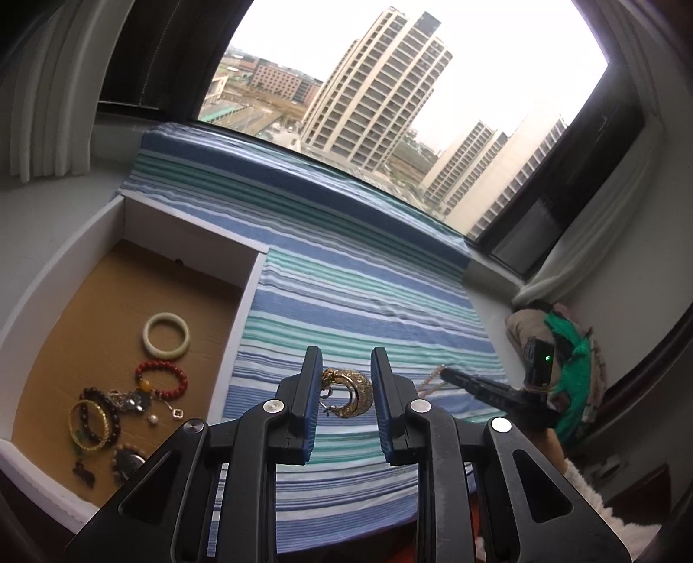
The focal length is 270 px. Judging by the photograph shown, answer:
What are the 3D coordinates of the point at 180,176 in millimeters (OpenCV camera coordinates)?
(-439, -297, 575)

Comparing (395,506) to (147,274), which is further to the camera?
(147,274)

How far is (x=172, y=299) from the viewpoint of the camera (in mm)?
384

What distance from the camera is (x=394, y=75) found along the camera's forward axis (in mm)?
638

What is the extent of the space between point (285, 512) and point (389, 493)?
0.177 metres

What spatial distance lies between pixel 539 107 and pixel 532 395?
1.168m

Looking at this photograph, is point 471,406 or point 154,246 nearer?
point 154,246

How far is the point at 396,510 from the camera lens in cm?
31.7

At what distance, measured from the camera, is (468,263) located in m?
1.060

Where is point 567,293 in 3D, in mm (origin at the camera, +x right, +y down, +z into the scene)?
(1271, 33, 1129)

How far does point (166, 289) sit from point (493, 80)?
45.95 inches

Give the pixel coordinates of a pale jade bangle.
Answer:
(167, 334)

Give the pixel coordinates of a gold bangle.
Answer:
(89, 422)

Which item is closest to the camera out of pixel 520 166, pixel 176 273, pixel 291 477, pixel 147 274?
pixel 291 477

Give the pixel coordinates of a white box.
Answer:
[130,295]

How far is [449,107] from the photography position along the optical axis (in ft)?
2.394

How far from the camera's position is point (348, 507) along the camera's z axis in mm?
297

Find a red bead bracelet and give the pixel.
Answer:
[163, 379]

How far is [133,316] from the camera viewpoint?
12.61 inches

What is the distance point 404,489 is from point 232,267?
0.499 meters

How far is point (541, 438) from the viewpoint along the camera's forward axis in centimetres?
22.6
